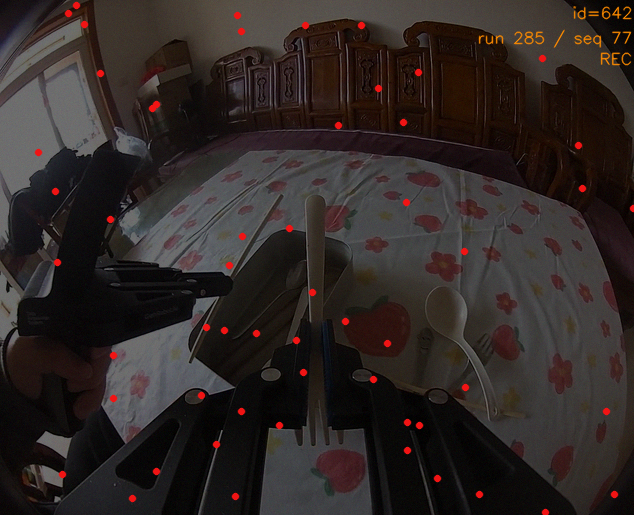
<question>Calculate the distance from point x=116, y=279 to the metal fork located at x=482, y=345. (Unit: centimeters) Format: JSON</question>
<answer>{"result_cm": 36.5}</answer>
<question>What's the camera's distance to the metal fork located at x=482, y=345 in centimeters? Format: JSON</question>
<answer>{"result_cm": 22.9}</answer>
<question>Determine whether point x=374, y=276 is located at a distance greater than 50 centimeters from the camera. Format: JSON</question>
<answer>{"result": false}</answer>
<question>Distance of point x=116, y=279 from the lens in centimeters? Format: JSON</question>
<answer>{"result_cm": 13.4}</answer>
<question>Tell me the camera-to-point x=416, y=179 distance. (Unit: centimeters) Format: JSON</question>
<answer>{"result_cm": 48.8}</answer>
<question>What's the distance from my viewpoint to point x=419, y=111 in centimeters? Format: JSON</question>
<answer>{"result_cm": 92.9}</answer>
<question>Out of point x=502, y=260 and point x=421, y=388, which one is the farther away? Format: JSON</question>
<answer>{"result": "point x=502, y=260"}</answer>
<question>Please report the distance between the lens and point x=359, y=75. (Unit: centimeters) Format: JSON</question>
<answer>{"result_cm": 95.8}</answer>
